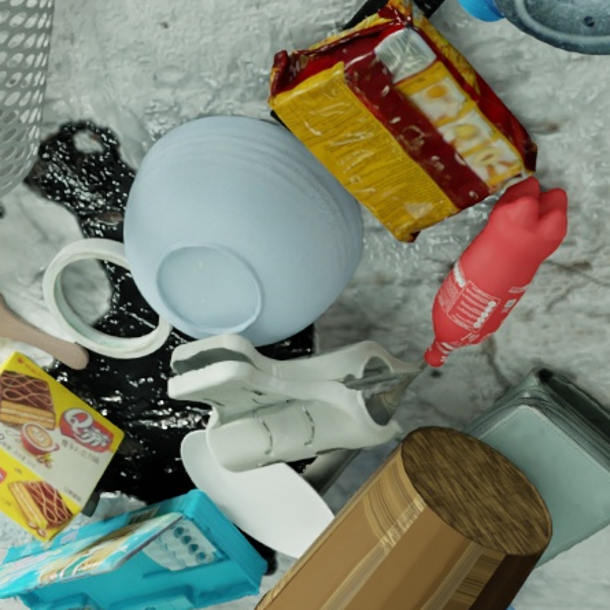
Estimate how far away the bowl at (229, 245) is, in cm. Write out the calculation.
Edge pixels: (123, 231), (363, 231)
Real size ≈ 14.3 cm
Size in the image = 363 - 123 = 240 px
Focal length ≈ 1260 px
Distance = focal length · real size / size in the image = 1260 · 14.3 / 240 = 75.1 cm
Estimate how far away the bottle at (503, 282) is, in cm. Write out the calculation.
Edge pixels: (555, 188), (434, 368)
Real size ≈ 12.5 cm
Size in the image = √((555 - 434)² + (368 - 188)²) = 217 px
Distance = focal length · real size / size in the image = 1260 · 12.5 / 217 = 72.6 cm
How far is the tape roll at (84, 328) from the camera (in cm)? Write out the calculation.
Edge pixels: (66, 244), (134, 359)
Real size ≈ 9.0 cm
Size in the image = √((134 - 66)² + (359 - 244)²) = 134 px
Distance = focal length · real size / size in the image = 1260 · 9.0 / 134 = 84.6 cm
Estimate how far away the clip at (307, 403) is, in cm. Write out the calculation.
Edge pixels: (171, 362), (417, 372)
Real size ≈ 14.9 cm
Size in the image = √((417 - 171)² + (372 - 362)²) = 246 px
Distance = focal length · real size / size in the image = 1260 · 14.9 / 246 = 76.3 cm
